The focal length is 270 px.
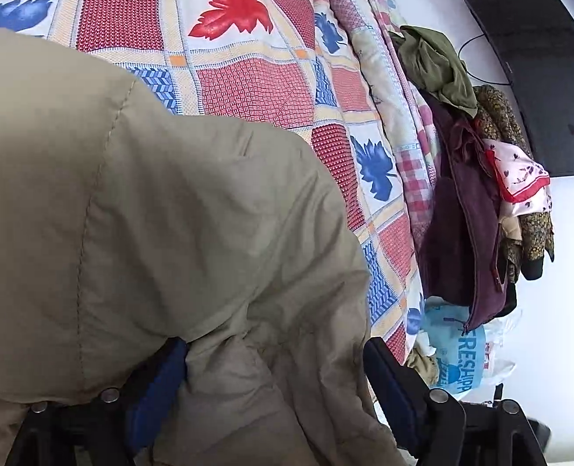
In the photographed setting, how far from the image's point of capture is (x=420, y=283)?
1.481 ft

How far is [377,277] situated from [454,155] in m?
0.318

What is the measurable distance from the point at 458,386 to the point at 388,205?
69.8 cm

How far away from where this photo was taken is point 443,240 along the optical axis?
46.3 centimetres

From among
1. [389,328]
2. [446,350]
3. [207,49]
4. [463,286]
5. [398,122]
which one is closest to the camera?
[207,49]

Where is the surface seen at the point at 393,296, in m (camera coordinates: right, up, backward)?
(0.152, -0.087, -0.360)

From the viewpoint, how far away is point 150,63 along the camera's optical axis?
193 mm

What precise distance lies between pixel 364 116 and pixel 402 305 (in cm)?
33.9

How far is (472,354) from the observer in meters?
0.619

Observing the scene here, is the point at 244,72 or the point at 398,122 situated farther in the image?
the point at 398,122

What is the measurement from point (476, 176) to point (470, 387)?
0.680m

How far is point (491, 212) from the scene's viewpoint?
0.456 m

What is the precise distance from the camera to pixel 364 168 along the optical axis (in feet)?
1.409

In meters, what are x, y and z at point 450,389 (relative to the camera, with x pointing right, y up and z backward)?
(0.559, -0.499, -0.680)

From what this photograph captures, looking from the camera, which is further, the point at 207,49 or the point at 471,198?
the point at 471,198

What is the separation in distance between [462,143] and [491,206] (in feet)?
0.489

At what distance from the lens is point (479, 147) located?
0.442m

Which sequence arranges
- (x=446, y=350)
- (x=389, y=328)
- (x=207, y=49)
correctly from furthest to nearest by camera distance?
(x=446, y=350)
(x=389, y=328)
(x=207, y=49)

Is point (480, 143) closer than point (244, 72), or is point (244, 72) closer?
point (244, 72)

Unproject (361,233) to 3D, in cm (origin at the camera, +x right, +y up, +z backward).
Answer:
(10.3, 0.1, -37.0)

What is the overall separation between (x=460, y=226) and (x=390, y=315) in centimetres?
24.7

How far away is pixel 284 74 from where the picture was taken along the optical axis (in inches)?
11.38

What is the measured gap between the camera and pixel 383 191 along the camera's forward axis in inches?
17.58
